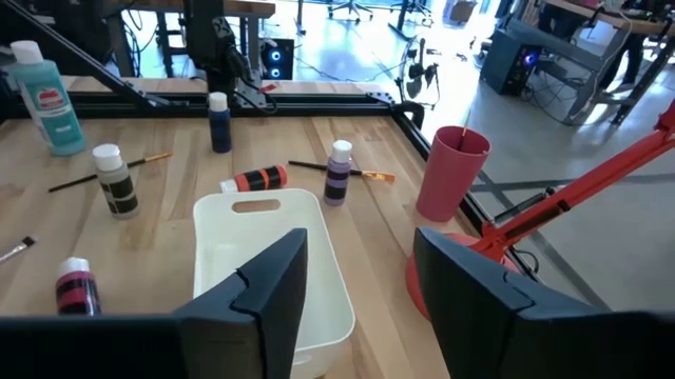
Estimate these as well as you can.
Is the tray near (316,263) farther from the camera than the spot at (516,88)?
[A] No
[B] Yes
[A]
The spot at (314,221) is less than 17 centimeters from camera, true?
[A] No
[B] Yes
[A]
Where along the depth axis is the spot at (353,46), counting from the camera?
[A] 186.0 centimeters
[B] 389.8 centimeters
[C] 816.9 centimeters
[B]
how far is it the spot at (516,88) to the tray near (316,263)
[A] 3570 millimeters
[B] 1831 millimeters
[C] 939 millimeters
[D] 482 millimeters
[A]
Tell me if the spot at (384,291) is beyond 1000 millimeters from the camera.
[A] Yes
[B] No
[B]
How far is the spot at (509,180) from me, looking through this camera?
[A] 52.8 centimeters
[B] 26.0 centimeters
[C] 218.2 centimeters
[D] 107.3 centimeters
[C]
